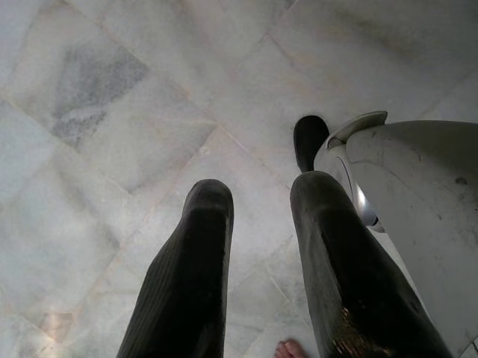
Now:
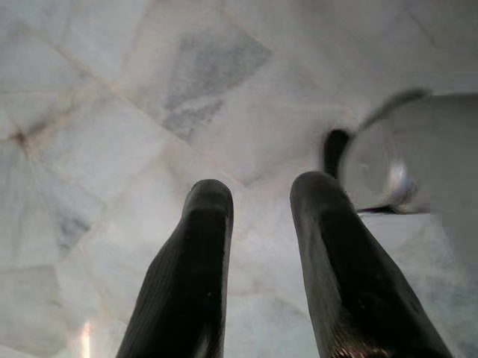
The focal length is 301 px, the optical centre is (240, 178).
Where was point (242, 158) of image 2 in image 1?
[125, 166]
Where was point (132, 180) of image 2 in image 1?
[26, 183]
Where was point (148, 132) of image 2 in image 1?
[38, 138]
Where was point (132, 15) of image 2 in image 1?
[17, 24]
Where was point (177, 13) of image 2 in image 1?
[60, 26]
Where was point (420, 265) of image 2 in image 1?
[289, 271]
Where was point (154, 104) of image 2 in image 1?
[43, 112]
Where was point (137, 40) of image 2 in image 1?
[24, 50]
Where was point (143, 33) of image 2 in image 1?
[28, 43]
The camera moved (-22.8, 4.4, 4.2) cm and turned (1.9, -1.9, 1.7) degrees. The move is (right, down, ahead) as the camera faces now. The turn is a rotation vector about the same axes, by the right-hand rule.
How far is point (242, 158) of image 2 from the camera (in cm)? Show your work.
Match in image 1: (125, 166)
Lens distortion: small
Without the rotation = (125, 166) rotated by (-1.9, 1.9, -1.7) degrees = (136, 179)
Parallax in x = 136 - 242 = -106 px
Pixels from centre = 136 - 240 = -104 px
Depth = (focal length * move right - pixels from centre * move ahead) / parallax = (301 * (-22.8) - (-104) * 4.2) / (-106) = (-6862.8 - (-436.8)) / (-106) = -6426 / (-106) = 60.6 cm
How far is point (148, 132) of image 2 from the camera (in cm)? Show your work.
Match in image 1: (38, 138)
Lens distortion: small
Without the rotation = (38, 138) rotated by (-1.9, 1.9, -1.7) degrees = (52, 155)
Parallax in x = 52 - 148 = -96 px
Pixels from centre = 52 - 240 = -188 px
Depth = (focal length * move right - pixels from centre * move ahead) / parallax = (301 * (-22.8) - (-188) * 4.2) / (-96) = (-6862.8 - (-789.6)) / (-96) = -6073.2 / (-96) = 63.3 cm
